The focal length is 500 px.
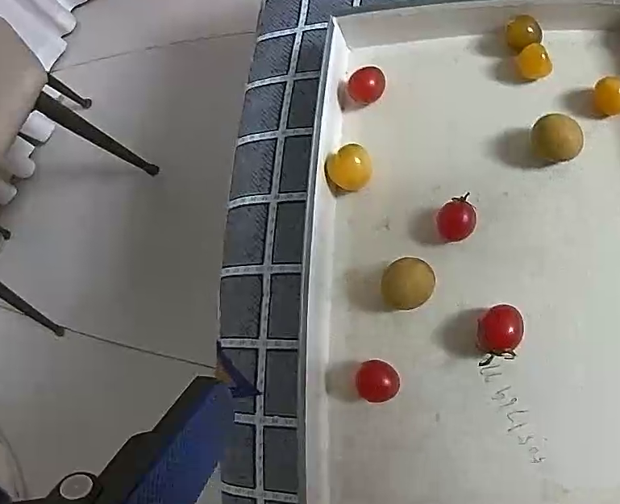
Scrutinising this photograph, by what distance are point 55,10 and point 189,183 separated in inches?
37.42

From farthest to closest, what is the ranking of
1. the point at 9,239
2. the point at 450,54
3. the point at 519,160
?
the point at 9,239 > the point at 450,54 > the point at 519,160

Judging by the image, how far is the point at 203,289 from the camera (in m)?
0.98

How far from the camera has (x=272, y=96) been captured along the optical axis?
32.5cm

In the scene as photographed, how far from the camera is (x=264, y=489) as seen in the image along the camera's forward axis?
25.9 cm

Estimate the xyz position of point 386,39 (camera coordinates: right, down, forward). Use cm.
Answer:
(4.4, -13.7, 29.8)

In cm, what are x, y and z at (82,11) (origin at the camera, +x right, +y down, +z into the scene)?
(-84.9, -80.1, 147.5)

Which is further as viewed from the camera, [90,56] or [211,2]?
[90,56]

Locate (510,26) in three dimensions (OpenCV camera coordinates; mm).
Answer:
(113, -135, 254)

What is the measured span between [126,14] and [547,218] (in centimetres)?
149.8

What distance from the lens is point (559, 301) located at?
0.731 ft

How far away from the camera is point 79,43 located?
1.42 m

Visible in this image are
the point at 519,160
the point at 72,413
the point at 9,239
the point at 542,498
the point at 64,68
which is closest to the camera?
the point at 542,498

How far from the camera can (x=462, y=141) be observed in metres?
0.26

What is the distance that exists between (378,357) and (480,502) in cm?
9.2

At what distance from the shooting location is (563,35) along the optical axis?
0.848 feet

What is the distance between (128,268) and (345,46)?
0.89 meters

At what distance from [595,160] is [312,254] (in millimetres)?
160

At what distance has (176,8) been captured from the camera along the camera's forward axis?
4.124 ft

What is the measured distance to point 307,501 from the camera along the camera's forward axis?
0.22 m

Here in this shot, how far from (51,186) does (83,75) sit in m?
0.35

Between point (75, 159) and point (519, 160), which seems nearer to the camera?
point (519, 160)

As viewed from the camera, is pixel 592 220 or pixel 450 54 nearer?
pixel 592 220
